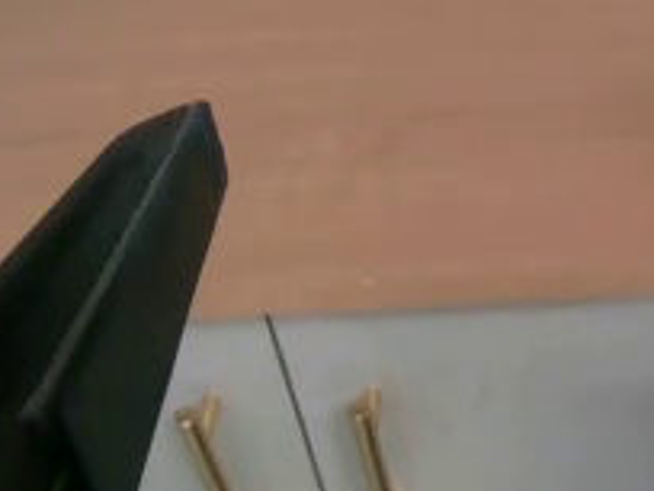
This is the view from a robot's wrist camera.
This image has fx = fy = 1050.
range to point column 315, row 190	18.3 inches
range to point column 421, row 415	18.8 inches
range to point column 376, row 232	17.3 inches
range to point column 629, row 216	16.5 inches
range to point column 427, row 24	21.5 inches
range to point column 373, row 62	20.8 inches
